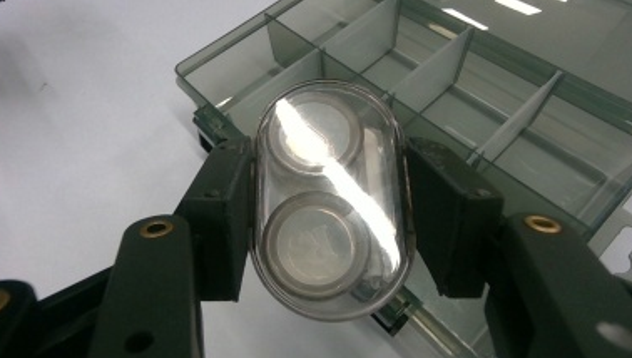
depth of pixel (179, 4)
29.6cm

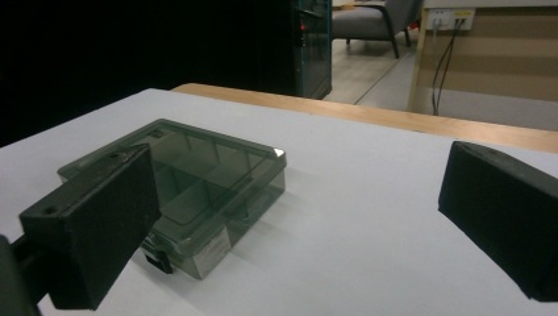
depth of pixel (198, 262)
20.9cm

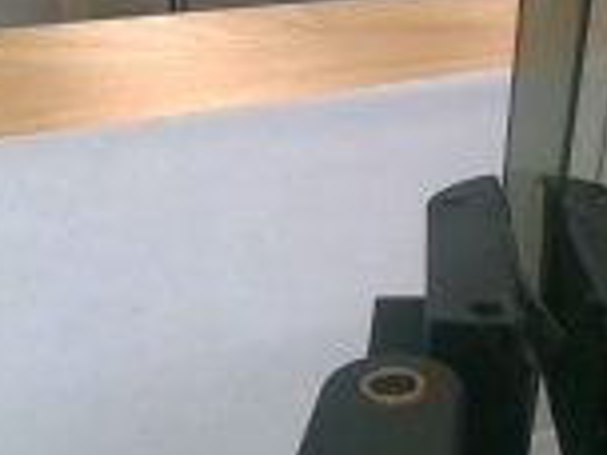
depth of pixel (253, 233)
21.0cm

